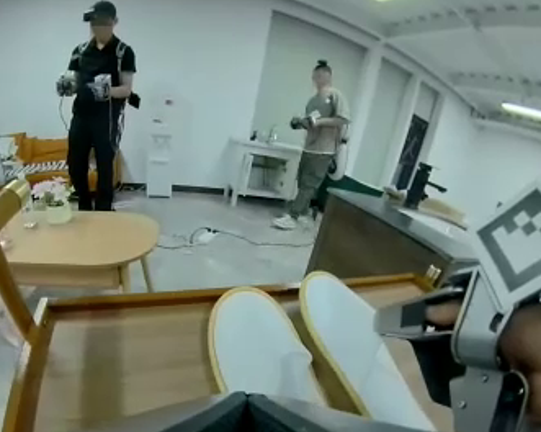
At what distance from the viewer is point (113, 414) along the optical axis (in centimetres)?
13.3

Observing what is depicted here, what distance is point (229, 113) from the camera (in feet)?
10.027

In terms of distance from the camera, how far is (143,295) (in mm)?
250

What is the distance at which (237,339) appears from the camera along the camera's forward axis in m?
0.229

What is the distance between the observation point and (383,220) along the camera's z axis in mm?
618

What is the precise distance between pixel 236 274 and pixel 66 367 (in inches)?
57.27

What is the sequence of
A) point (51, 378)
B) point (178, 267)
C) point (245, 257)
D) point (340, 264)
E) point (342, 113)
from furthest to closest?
1. point (342, 113)
2. point (245, 257)
3. point (178, 267)
4. point (340, 264)
5. point (51, 378)

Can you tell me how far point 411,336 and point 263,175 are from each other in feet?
10.397

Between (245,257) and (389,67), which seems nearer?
(245,257)

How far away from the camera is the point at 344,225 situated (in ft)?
2.506

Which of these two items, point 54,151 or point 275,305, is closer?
point 275,305

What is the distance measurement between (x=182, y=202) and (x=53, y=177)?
1.434 m

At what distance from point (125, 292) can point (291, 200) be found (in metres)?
2.805

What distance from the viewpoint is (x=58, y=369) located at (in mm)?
148

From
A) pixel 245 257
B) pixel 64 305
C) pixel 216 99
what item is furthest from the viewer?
pixel 216 99

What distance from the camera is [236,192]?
9.825 feet

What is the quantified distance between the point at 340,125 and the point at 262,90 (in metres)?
1.422

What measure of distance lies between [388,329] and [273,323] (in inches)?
4.86

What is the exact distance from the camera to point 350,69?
3.512 metres

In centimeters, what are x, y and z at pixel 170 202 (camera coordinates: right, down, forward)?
(-112.3, -18.8, 270.4)

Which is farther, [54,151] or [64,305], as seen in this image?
[54,151]

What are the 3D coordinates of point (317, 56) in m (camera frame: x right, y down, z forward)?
(0.672, -2.220, 3.280)

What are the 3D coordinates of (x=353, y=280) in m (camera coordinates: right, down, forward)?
(0.144, 0.106, 0.405)
